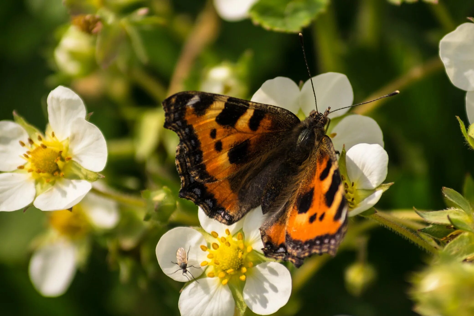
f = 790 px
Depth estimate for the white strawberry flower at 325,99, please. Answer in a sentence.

The distance between the camera and the white strawberry flower at 325,99 comes out to 16 centimeters.

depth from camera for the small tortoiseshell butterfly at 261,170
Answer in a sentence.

In this image, the depth of the small tortoiseshell butterfly at 261,170 is roughly 16 centimeters.

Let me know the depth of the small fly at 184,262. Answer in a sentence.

The distance between the camera and the small fly at 184,262 comes out to 15 centimeters.

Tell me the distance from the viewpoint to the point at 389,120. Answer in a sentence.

The point at 389,120 appears at a camera distance of 20 centimeters.

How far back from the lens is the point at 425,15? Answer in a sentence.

In camera coordinates, the point at 425,15 has a depth of 21 centimeters.

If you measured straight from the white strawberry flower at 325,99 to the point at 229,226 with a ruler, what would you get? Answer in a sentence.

The estimated distance from the point at 229,226 to the white strawberry flower at 325,99 is 3 centimeters.

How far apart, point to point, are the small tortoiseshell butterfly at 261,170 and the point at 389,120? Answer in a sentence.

The segment joining the small tortoiseshell butterfly at 261,170 and the point at 389,120 has a length of 5 centimeters.

